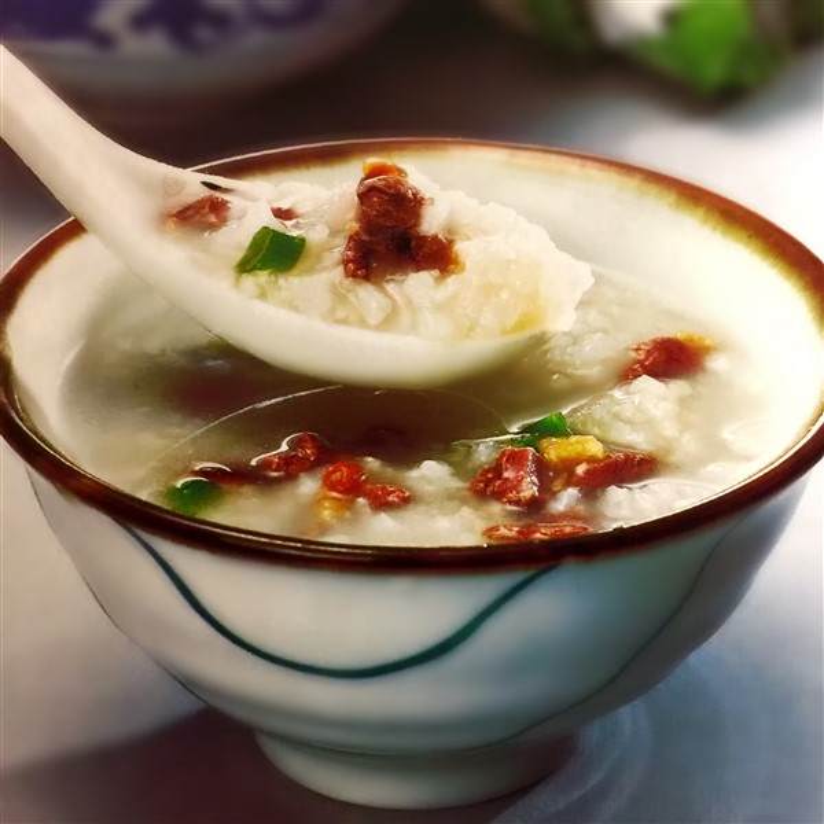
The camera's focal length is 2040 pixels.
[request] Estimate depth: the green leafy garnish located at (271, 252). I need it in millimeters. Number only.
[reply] 298
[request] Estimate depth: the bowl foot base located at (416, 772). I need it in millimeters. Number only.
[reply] 276
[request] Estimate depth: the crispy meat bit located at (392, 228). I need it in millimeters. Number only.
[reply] 295
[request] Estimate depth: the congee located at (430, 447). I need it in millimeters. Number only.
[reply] 289
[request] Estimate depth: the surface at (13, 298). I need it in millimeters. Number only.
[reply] 295
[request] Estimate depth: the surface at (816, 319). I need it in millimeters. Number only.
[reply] 297
